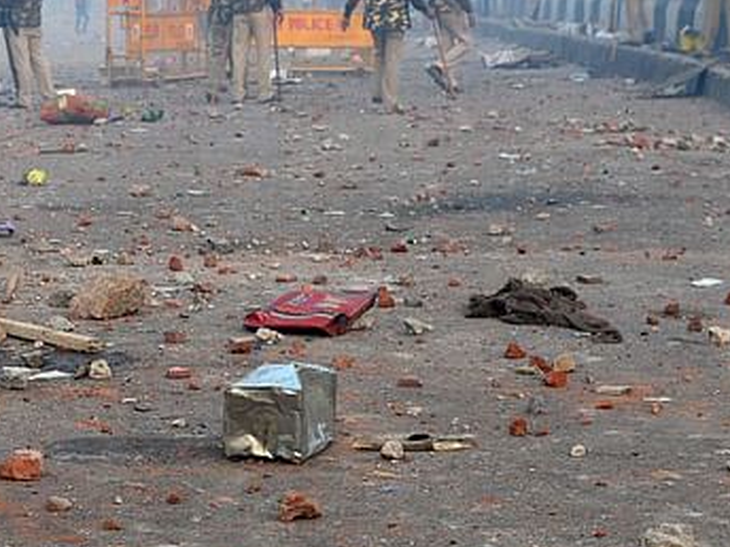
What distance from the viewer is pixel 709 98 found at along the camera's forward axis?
19.7m

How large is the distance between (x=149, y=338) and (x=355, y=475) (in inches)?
72.4

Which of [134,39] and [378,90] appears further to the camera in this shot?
[134,39]

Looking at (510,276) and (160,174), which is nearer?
(510,276)

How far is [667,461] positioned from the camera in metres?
5.01

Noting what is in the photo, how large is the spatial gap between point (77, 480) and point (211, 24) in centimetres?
1634

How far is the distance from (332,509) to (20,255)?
4.35 metres

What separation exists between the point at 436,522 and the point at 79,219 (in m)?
5.83

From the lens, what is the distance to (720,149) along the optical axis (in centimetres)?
1386

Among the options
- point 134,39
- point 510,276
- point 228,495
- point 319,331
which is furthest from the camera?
point 134,39

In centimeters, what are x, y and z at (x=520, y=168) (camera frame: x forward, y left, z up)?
(1246, -104, 70)

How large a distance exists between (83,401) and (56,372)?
392mm

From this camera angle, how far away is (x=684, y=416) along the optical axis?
5508mm

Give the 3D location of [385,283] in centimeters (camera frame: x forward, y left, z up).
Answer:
(777, -8, -4)

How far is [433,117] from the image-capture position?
680 inches

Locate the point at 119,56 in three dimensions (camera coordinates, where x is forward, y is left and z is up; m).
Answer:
(24.40, 3.27, 2.91)

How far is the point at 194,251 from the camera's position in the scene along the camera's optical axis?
8844 mm

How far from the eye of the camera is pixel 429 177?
12076 mm

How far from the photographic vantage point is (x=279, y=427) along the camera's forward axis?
4875mm

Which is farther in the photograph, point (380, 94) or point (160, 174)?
point (380, 94)

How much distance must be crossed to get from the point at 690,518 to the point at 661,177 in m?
7.65

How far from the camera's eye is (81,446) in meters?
5.00

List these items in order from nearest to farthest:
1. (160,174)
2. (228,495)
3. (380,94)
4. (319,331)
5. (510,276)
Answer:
(228,495) → (319,331) → (510,276) → (160,174) → (380,94)
